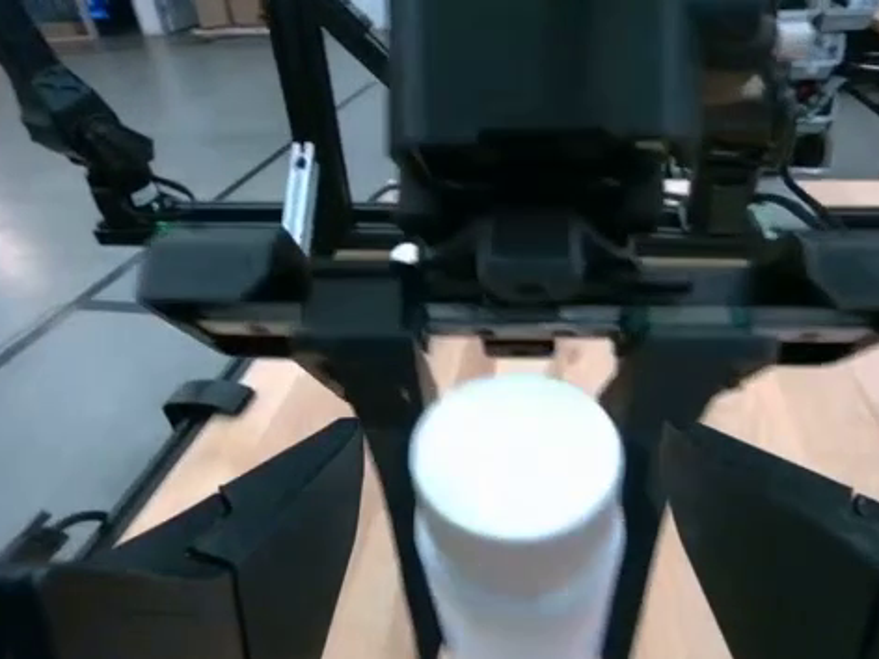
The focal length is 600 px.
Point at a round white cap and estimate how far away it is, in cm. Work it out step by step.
Pixel: (516, 445)
Edges: (516, 375), (516, 594)
Apparent span = 594 - 375 = 219 px
True span ≈ 4.0 cm
Distance from the camera = focal length * true span / apparent span = 600 * 4.0 / 219 = 11.0 cm
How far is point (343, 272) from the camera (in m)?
0.140
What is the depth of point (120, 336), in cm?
207.4
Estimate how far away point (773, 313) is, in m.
0.135
